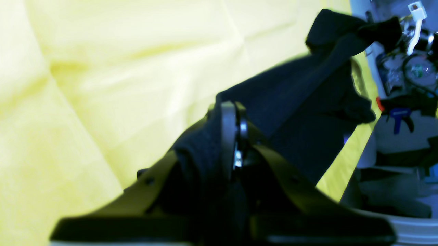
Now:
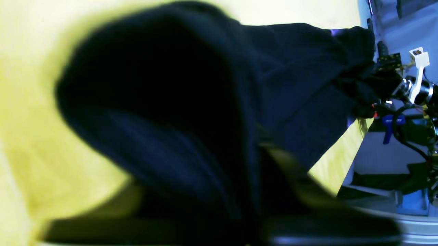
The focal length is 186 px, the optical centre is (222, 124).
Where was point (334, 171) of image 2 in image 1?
[335, 184]
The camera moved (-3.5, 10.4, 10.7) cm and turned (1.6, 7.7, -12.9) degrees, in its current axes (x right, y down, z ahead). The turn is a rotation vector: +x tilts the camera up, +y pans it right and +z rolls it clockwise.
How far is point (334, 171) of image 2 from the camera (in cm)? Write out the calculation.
Same point in image 1: (335, 184)
Lens distortion: small
With the camera's turn undone = (335, 184) rotated by (-1.6, -7.7, 12.9) degrees = (289, 206)
Parallax in x = 289 - 334 = -45 px
Pixels from centre = 289 - 222 = 67 px
Depth = (focal length · move right - pixels from centre · move ahead) / parallax = (186 · (-3.5) - 67 · 10.7) / (-45) = (-651 - 716.9) / (-45) = -1367.9 / (-45) = 30.4 cm
